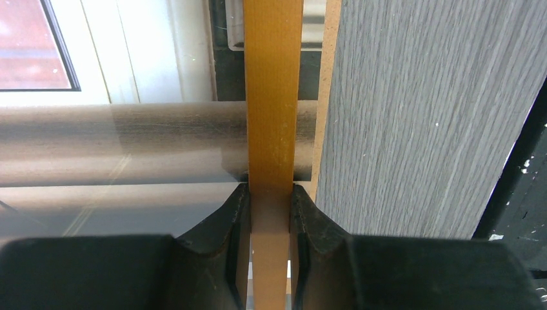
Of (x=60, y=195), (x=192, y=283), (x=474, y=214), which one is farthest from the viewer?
(x=474, y=214)

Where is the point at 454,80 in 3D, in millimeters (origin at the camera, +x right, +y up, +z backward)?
(86, 36, -131)

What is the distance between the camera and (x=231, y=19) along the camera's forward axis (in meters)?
0.109

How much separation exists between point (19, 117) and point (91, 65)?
0.045 meters

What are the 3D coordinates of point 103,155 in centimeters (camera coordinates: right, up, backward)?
(-8.4, 0.1, -13.7)

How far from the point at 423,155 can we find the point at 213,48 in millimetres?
121

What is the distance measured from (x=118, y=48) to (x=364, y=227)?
0.163 m

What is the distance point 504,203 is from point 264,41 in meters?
0.180

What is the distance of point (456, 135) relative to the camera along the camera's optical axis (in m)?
0.146

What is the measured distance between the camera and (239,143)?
5.40 inches

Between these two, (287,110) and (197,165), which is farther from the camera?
(197,165)

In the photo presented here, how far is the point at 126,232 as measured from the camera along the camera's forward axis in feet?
0.537

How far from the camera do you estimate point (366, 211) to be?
0.556 feet

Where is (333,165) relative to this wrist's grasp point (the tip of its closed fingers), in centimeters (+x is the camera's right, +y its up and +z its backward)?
(3.5, 1.3, -0.2)

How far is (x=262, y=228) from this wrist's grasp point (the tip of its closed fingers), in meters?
0.021

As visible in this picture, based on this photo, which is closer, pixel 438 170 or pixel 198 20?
pixel 198 20

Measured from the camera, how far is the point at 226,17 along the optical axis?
0.109m

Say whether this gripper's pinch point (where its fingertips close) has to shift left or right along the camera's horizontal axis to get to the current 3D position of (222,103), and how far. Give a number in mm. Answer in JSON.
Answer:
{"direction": "left", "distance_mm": 20}

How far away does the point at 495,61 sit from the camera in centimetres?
12.7

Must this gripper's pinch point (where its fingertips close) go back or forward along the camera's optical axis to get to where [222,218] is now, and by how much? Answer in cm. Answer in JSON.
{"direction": "back", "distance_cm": 5.4}

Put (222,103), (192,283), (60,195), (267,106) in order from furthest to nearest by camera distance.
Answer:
(60,195), (222,103), (267,106), (192,283)

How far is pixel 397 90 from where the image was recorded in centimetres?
13.2

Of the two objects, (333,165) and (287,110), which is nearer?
(287,110)

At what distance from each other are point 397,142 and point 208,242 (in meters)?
0.114

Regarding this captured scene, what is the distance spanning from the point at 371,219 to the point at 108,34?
0.547ft

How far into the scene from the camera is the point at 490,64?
0.128m

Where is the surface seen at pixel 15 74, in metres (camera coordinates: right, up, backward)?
(-0.108, 0.035, -0.116)
